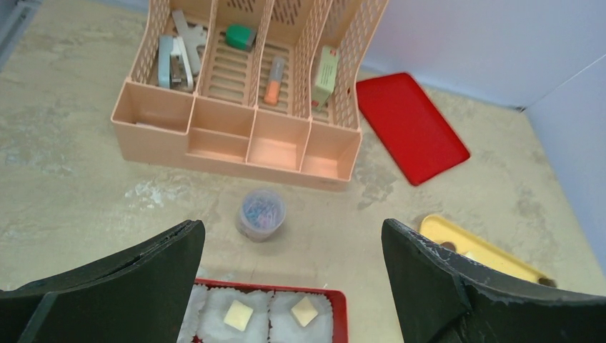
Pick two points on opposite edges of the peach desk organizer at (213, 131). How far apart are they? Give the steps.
Actual span ~ 33.1 cm
Opposite edges: (134, 62), (355, 94)
Apparent span = sqrt((355 - 134)**2 + (94 - 62)**2) = 223 px
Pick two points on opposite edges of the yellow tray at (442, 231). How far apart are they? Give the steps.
Actual span ~ 26.5 cm
Opposite edges: (422, 221), (550, 285)
Apparent span = sqrt((550 - 422)**2 + (285 - 221)**2) = 143 px
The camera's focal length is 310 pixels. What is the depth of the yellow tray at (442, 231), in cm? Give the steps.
Depth = focal length * actual span / apparent span = 310 * 26.5 / 143 = 57.4 cm
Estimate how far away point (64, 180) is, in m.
0.380
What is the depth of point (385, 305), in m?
0.447
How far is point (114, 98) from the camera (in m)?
0.454
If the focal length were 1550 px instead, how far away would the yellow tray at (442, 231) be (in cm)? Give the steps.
Depth = focal length * actual span / apparent span = 1550 * 26.5 / 143 = 287.2 cm
